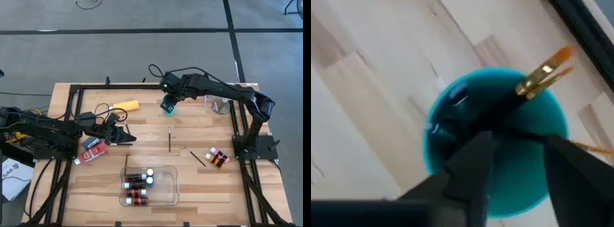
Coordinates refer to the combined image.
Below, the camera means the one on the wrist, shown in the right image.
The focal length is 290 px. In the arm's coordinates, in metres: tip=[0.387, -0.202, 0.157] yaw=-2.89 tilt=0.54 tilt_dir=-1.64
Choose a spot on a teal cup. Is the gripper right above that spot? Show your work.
Teal cup: at (505, 146)
Going straight down, the gripper lands at: (470, 139)
Error right in the image ≈ 0.015 m
Error up in the image ≈ -0.004 m
Image right, in the arm's axes = (cos(yaw), sin(yaw)) = (cos(-2.89), sin(-2.89)) = (-0.969, -0.249)
Image up, in the arm's axes = (-sin(yaw), cos(yaw)) = (0.249, -0.969)
Move = error right × image right + error up × image up = 0.015 × (-0.969, -0.249) + (-0.004) × (0.249, -0.969) = (-0.016, 0.000) m
New position = tip + move = (0.387, -0.202) + (-0.016, 0.000) = (0.371, -0.202) m
Length of the move = √((-0.016)² + 0.000²) = 0.016 m
Lined up (within 0.02 m)? 0.016 < 0.02, so yes
